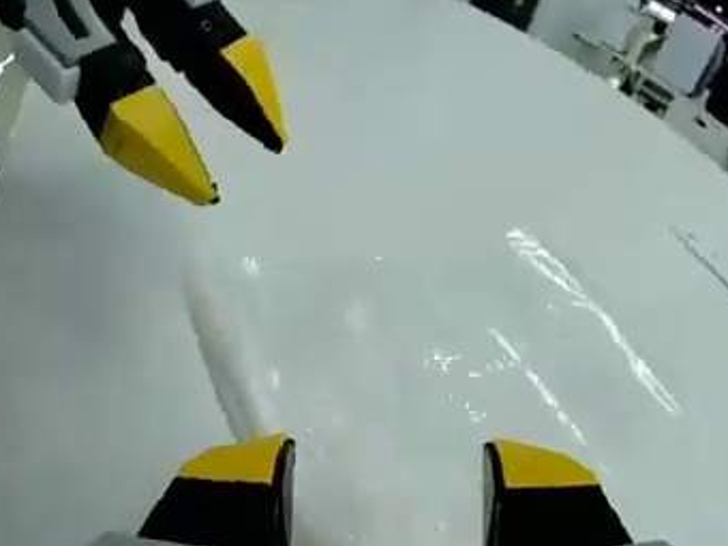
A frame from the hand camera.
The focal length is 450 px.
The image puts the surface at (461, 146) at a depth of 0.401 metres.
The surface at (16, 315) is at a depth of 0.162 metres.
The surface at (472, 22) has a depth from the camera of 1.006 metres.
